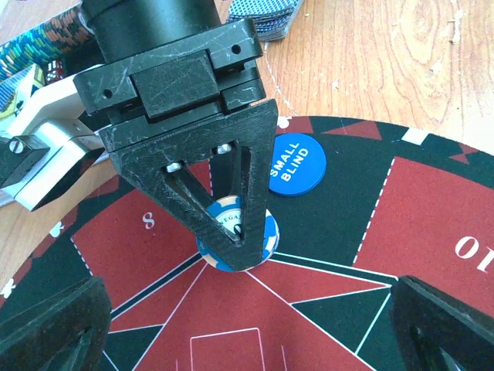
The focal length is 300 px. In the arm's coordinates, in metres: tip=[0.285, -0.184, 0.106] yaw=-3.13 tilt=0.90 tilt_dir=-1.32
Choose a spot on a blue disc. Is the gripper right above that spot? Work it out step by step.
Blue disc: pixel (299, 156)
Going straight down, the gripper lands at: (296, 311)
Gap right in the image ≈ 0.009 m
Gap up in the image ≈ 0.102 m
Image right, in the arm's axes = (cos(yaw), sin(yaw)) = (cos(-3.13), sin(-3.13)) = (-1.000, -0.012)
Image up, in the arm's axes = (-sin(yaw), cos(yaw)) = (0.012, -1.000)
Move = gap right × image right + gap up × image up = 0.009 × (-1.000, -0.012) + 0.102 × (0.012, -1.000) = (-0.008, -0.102) m
New position = tip + move = (0.285, -0.184) + (-0.008, -0.102) = (0.277, -0.286) m
Distance to move = √((-0.008)² + (-0.102)²) = 0.102 m
Lined up (within 0.02 m)? 0.102 ≥ 0.02, so no
